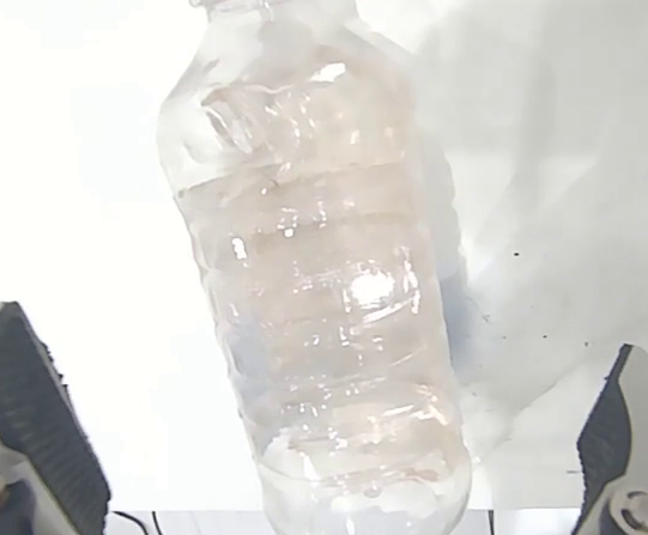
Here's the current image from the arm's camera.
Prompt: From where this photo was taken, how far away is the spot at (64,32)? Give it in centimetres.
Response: Roughly 18.9 cm

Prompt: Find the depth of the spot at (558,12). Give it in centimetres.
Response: Roughly 16.1 cm

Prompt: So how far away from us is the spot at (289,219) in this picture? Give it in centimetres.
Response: Roughly 14.1 cm

